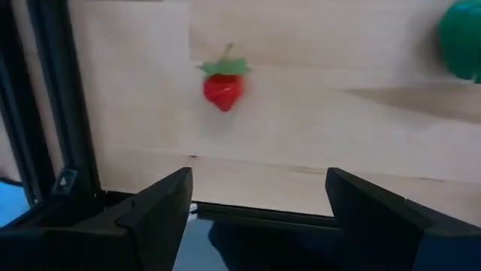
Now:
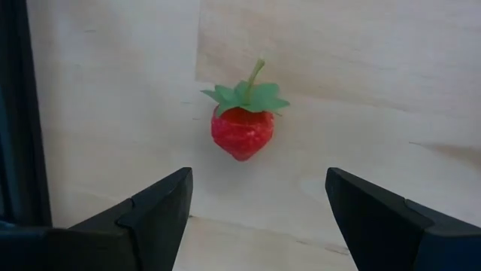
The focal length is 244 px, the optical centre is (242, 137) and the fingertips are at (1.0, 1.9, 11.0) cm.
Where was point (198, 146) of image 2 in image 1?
[194, 104]
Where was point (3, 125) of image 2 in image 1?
[65, 102]
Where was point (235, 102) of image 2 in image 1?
[216, 70]
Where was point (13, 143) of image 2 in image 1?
[71, 115]
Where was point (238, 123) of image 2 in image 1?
[218, 83]
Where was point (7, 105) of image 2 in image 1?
[66, 88]
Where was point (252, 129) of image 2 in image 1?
[227, 87]
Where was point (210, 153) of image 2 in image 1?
[203, 108]
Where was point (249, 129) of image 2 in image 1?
[225, 87]
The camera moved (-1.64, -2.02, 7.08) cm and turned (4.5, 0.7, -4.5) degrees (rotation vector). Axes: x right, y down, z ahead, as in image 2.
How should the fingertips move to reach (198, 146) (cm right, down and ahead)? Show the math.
Same point in image 1: (194, 104)
Lens distortion: small
With the camera's turn undone = (194, 104) rotated by (-4.5, -0.7, 4.5) degrees = (193, 120)
Shift in y = 120 − 146 = -26 px
Pixels from centre = 120 − 137 = -17 px
Depth = (focal length × move down − pixels from centre × move ahead) / shift = (244 × (-2.02) − (-17) × 7.08) / (-26) = (-492.88 − (-120.36)) / (-26) = -372.52 / (-26) = 14.3 cm
Right of the camera = (x − centre x) × depth / focal length = (198 − 242) × 14.3 / 244 = -2.6 cm
Down from the camera = (y − centre y) × depth / focal length = (146 − 137) × 14.3 / 244 = 0.5 cm
From the fingertips = (right, down, depth) − fingertips = (-2.6, 0.5, 14.3) − (1.0, 1.9, 11.0) = (-3.6, -1.4, 3.3) cm
Between the fingers? no
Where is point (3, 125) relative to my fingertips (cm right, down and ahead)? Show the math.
Same point in image 1: (65, 102)
Lens distortion: small
With the camera's turn undone = (65, 102) rotated by (-4.5, -0.7, 4.5) degrees = (65, 107)
Shift in x = 65 − 3 = 62 px
Pixels from centre = 65 − 242 = -177 px
Depth = (focal length × move right − pixels from centre × move ahead) / shift = (244 × (-1.64) − (-177) × 7.08) / 62 = (-400.16 − (-1253.16)) / 62 = 853 / 62 = 13.8 cm
Right of the camera ≈ -13.7 cm
Down from the camera ≈ -0.7 cm
From the fingertips = (right, down, depth) − fingertips = (-13.7, -0.7, 13.8) − (1.0, 1.9, 11.0) = (-14.7, -2.6, 2.8) cm
Between the fingers? no
